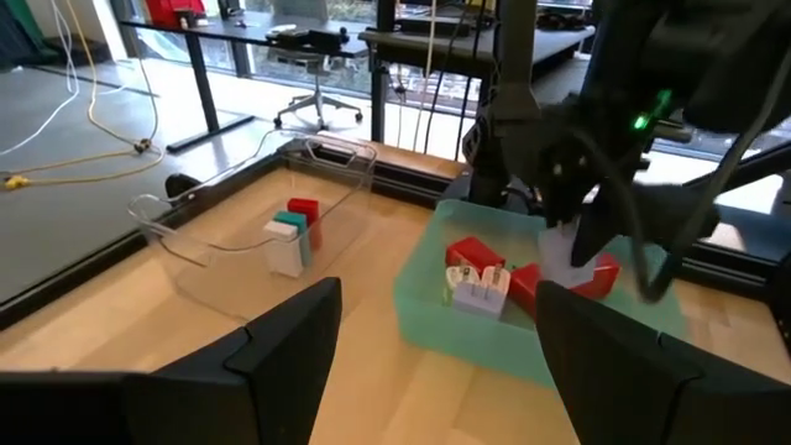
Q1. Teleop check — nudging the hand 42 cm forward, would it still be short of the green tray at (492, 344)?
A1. No

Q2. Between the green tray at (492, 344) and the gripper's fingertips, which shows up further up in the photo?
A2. The gripper's fingertips

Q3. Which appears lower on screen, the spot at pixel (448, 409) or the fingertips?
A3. The spot at pixel (448, 409)

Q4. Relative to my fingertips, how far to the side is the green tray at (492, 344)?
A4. Right 2.9 in

